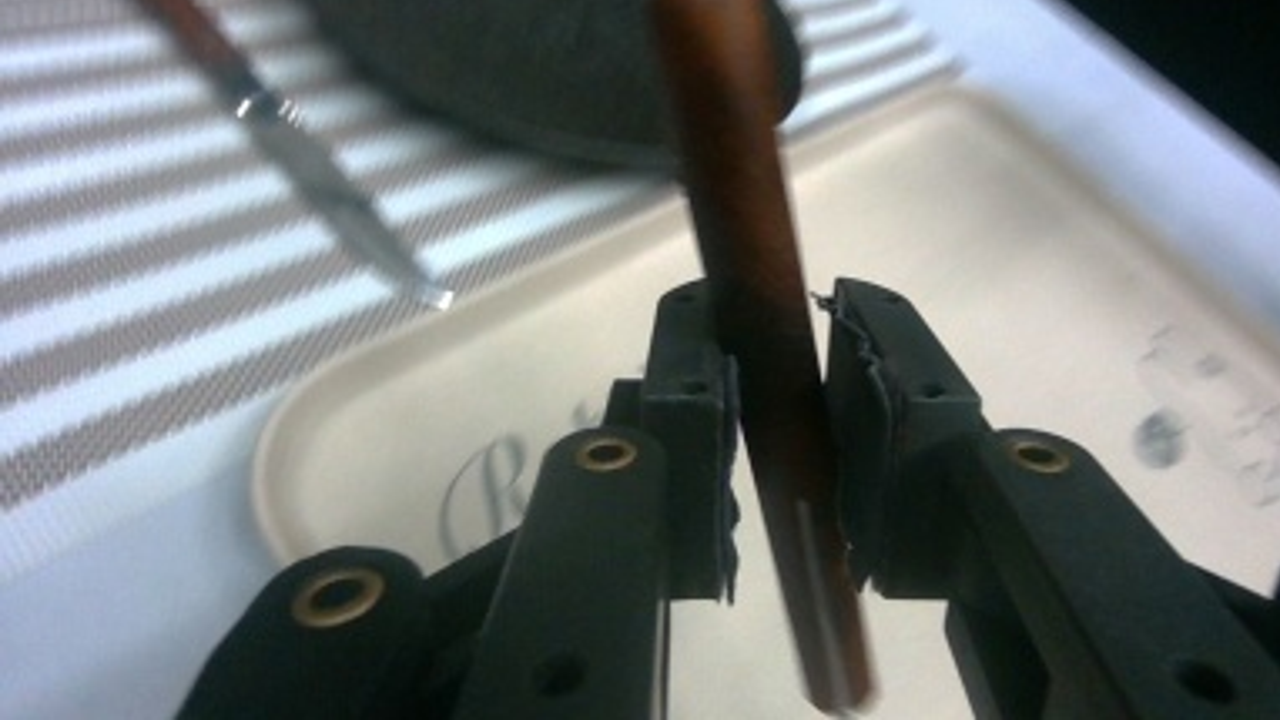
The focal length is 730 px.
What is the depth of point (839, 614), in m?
0.100
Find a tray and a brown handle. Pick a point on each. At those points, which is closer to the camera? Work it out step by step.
Tray: pixel (1104, 346), depth ≈ 31.2 cm
Brown handle: pixel (792, 430), depth ≈ 9.1 cm
Depths: 9.1 < 31.2
Answer: brown handle
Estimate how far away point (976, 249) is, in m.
0.318
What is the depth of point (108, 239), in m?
0.184
